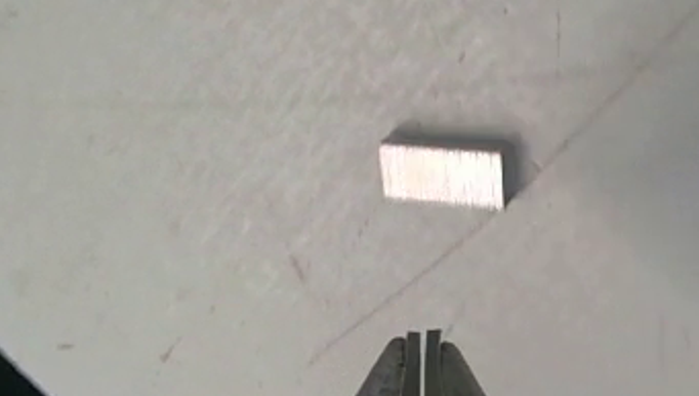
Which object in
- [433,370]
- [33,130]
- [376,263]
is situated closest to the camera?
[433,370]

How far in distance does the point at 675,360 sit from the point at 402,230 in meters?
0.064

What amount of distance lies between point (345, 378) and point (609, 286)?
0.247 ft

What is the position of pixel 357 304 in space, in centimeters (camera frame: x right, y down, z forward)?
(0.2, 2.5, 20.8)

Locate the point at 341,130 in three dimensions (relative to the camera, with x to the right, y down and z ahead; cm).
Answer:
(-0.1, -1.4, 19.0)

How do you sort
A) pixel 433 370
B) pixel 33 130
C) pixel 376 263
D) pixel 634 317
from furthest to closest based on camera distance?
pixel 33 130
pixel 376 263
pixel 634 317
pixel 433 370

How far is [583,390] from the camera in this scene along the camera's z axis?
18.9 centimetres

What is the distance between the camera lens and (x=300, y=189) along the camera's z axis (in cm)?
20.2

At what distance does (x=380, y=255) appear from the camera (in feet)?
0.654

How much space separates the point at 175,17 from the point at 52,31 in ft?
0.123

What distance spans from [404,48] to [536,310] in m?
0.061

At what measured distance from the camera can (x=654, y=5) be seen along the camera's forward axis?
0.150 metres

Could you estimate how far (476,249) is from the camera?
187 mm

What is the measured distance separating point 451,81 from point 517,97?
0.045 feet

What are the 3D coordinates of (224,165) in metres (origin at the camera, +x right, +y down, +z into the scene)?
(-0.028, -0.007, 0.209)

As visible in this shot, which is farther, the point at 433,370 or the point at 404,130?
the point at 404,130

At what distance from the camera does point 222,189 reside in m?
0.213

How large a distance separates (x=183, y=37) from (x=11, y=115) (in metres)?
0.063

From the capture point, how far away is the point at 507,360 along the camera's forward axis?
19.5 centimetres

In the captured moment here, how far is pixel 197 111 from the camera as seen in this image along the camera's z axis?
20.7 centimetres

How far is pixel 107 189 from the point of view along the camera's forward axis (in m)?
0.231
